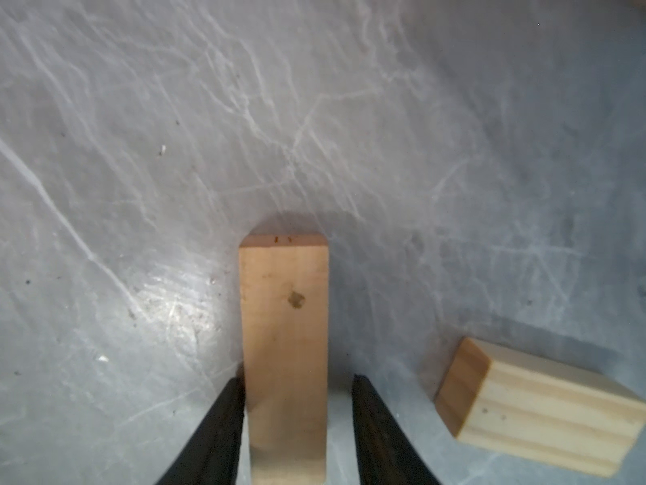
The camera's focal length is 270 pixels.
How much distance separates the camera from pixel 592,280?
10.4 cm
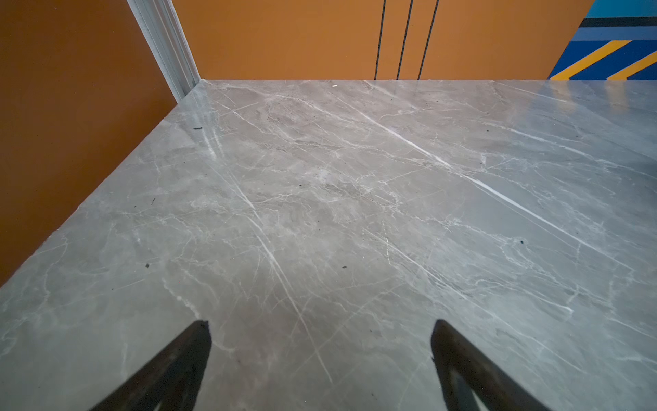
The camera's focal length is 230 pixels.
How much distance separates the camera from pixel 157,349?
15.5 cm
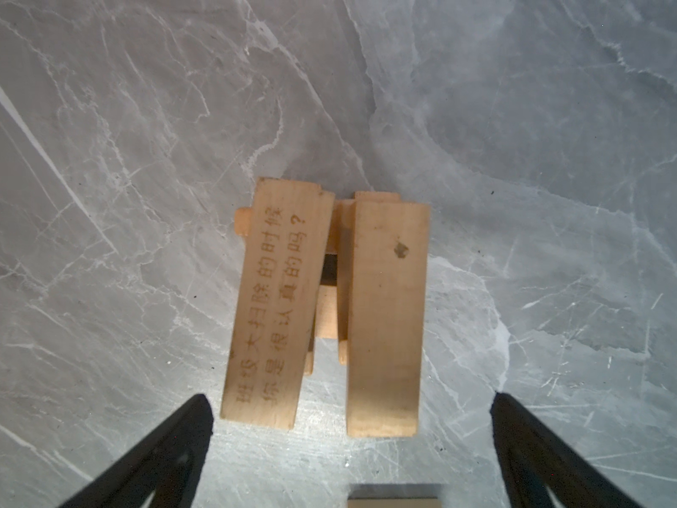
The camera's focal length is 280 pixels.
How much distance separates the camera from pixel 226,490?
18.1 cm
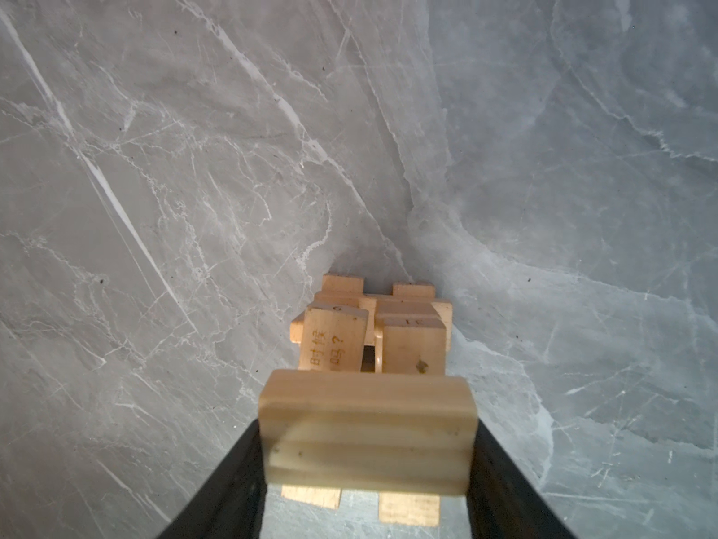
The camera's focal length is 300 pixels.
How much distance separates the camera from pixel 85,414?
21.7 cm
